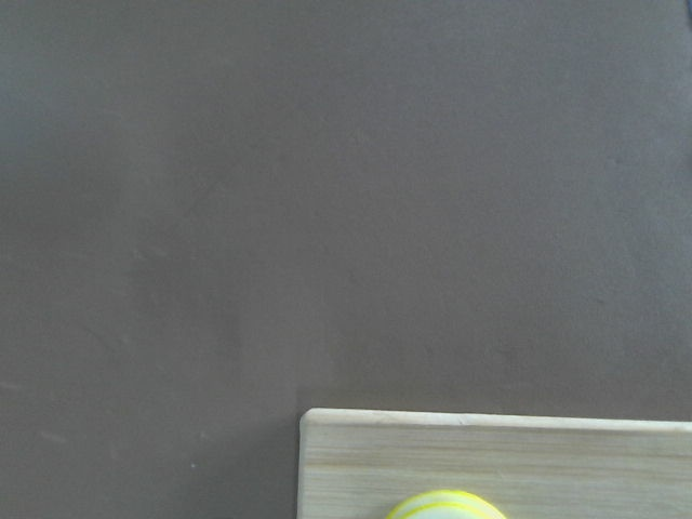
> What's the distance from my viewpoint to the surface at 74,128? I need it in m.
about 0.255 m
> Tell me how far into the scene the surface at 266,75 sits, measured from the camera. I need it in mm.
about 248 mm
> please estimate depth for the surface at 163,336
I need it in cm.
about 23.6 cm
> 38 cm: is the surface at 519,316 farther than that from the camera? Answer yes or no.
no
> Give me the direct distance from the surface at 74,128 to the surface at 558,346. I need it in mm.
about 256 mm
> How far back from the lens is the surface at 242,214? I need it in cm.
about 23.9 cm
